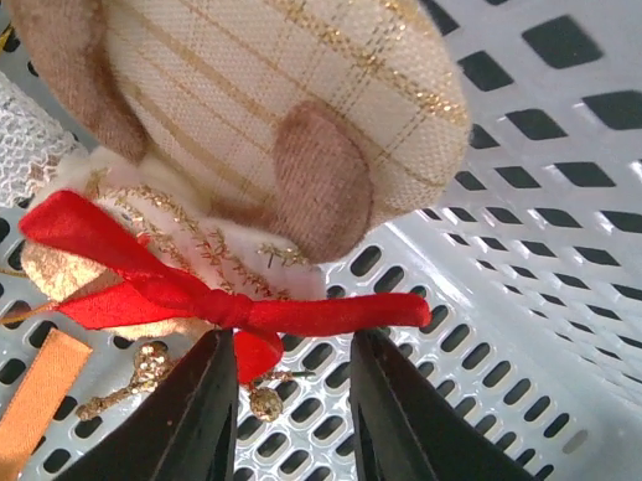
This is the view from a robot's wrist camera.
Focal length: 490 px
[request] Does the orange ribbon lie closer than 20 centimeters to the tips of the claw? (yes/no)
[reply] yes
[request] lateral/vertical alignment correction for the beige fabric ornament
A rough figure will do. Tell me briefly.
[reply] Move 1 centimeter left and 6 centimeters up to align with the beige fabric ornament.
[request] Relative to the TCP, is the red ribbon bow off to the right? (yes/no)
[reply] no
